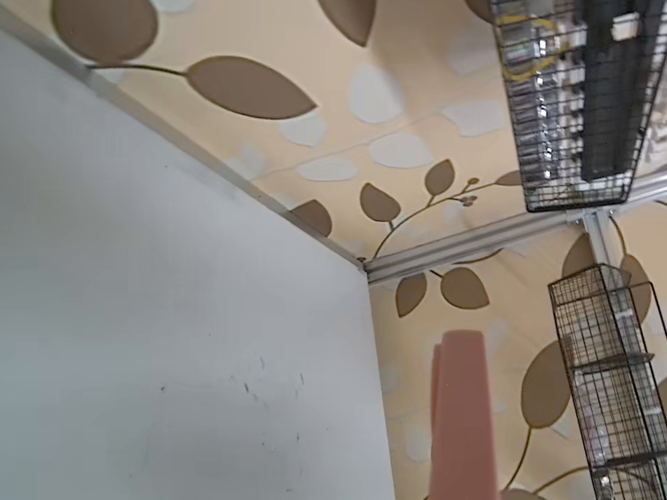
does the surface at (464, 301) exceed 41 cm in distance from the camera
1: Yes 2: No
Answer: 1
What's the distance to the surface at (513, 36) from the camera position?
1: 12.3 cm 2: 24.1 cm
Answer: 2
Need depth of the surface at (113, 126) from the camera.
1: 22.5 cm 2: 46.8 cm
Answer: 2
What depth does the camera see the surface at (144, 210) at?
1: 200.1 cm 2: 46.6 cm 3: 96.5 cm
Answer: 2
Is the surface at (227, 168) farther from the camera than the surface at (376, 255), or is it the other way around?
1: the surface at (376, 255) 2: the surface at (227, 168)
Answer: 1
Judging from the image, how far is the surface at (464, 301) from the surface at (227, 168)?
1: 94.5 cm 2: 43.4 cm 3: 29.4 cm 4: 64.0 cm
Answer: 2
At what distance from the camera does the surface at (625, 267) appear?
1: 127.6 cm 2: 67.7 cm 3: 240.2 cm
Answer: 2
